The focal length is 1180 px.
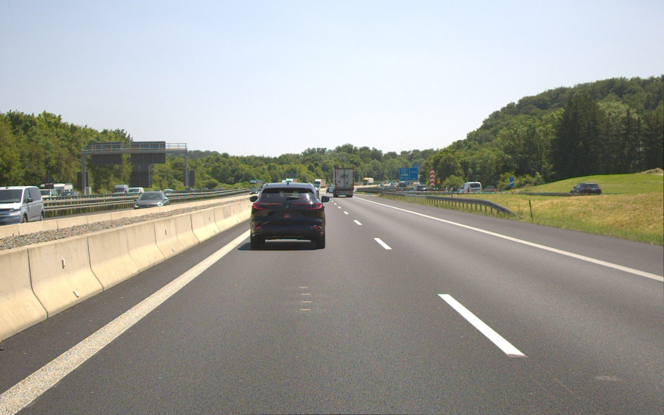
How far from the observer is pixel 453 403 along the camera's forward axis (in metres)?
8.31

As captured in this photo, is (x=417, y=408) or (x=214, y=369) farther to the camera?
(x=214, y=369)

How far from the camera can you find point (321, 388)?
882 cm

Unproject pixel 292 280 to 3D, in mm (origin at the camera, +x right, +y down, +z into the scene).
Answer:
(-598, 1206, 18715)

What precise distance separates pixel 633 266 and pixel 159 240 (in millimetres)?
9040

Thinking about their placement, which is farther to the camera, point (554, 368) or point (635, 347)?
point (635, 347)

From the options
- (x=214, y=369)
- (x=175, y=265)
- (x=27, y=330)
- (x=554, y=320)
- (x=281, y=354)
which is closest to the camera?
(x=214, y=369)

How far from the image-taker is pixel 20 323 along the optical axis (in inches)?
469

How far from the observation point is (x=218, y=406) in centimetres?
820

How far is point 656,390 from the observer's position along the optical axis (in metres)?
8.84

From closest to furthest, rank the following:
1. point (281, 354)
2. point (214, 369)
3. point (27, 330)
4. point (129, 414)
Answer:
point (129, 414) < point (214, 369) < point (281, 354) < point (27, 330)

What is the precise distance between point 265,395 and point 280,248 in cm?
1937

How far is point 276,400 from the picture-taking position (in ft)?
27.9

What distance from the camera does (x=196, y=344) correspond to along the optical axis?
37.2 ft

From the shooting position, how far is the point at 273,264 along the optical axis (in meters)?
22.5

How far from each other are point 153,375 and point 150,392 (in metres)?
0.75

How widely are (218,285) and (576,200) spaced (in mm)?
50638

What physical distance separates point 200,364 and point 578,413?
3.50 metres

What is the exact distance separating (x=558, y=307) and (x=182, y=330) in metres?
5.07

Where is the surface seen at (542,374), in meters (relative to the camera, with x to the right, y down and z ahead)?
(1.72, 1.38, 9.59)

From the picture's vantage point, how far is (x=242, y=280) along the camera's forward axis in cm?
1857

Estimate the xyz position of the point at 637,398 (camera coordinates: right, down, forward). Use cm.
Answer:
(223, 141, 857)

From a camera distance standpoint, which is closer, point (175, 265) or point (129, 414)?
point (129, 414)
